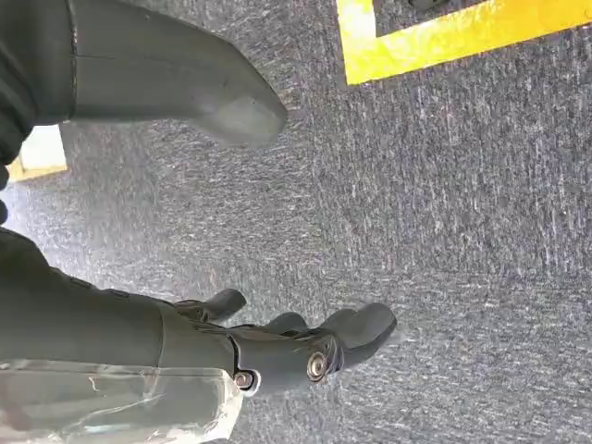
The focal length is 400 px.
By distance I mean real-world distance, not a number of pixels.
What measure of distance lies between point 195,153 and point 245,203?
0.600 ft

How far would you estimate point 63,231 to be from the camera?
142.4 centimetres

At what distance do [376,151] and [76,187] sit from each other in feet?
3.52

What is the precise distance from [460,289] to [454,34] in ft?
1.21

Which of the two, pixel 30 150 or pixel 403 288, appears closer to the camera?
pixel 403 288

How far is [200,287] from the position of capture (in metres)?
1.01

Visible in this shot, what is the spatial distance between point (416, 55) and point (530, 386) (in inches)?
20.14

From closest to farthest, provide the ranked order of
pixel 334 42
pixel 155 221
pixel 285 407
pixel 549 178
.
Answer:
pixel 549 178 < pixel 334 42 < pixel 285 407 < pixel 155 221

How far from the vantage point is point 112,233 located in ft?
4.00

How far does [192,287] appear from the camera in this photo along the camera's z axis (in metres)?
1.02

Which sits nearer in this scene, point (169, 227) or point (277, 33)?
point (277, 33)

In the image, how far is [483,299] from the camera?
0.60m

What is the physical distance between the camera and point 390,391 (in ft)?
2.39

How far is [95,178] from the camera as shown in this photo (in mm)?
1212

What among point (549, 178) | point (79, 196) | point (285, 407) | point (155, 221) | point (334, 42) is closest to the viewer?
point (549, 178)

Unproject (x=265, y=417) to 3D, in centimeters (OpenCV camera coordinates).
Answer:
(-7.2, 46.4, 93.9)

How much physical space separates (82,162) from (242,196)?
692 millimetres

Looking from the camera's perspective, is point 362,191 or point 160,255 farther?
point 160,255

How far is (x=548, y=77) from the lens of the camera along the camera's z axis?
1.639 ft

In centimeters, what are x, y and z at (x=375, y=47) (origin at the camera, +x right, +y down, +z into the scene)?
(12.2, -26.9, 62.1)

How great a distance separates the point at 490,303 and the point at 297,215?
365 mm

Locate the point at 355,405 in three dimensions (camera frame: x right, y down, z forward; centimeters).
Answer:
(11.6, 36.1, 78.3)

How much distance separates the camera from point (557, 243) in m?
0.53
